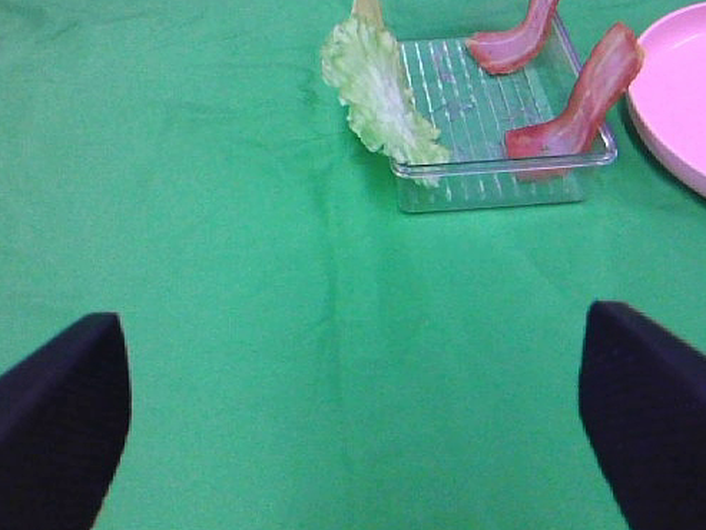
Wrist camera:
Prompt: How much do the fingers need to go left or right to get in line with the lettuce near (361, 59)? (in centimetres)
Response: 1.1cm right

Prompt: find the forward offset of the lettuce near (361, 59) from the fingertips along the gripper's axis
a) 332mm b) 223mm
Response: a)

